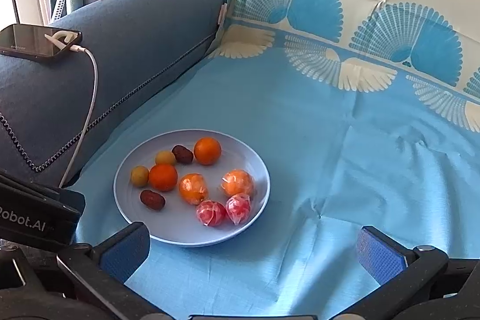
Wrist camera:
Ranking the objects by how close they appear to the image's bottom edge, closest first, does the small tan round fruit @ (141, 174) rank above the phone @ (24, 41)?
yes
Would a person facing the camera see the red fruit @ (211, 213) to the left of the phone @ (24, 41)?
yes
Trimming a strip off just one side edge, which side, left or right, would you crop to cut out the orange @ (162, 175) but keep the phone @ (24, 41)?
right
